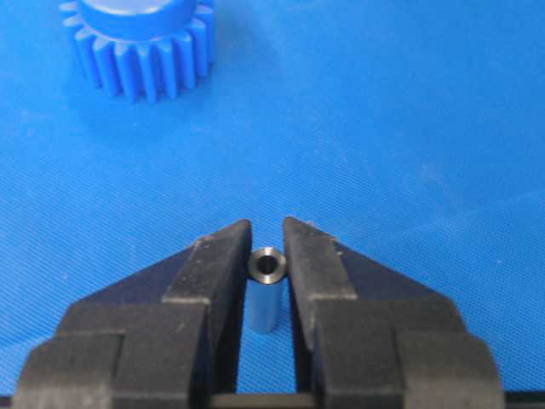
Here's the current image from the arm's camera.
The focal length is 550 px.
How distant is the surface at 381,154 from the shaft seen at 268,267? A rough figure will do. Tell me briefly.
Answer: The estimated distance from the surface at 381,154 to the shaft seen at 268,267 is 4in.
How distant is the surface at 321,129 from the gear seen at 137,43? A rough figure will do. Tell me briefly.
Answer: The estimated distance from the surface at 321,129 to the gear seen at 137,43 is 3in.
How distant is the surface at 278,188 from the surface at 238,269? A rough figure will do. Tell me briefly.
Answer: The estimated distance from the surface at 278,188 to the surface at 238,269 is 4in.
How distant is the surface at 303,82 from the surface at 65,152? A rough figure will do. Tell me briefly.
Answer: The estimated distance from the surface at 303,82 to the surface at 65,152 is 4in.
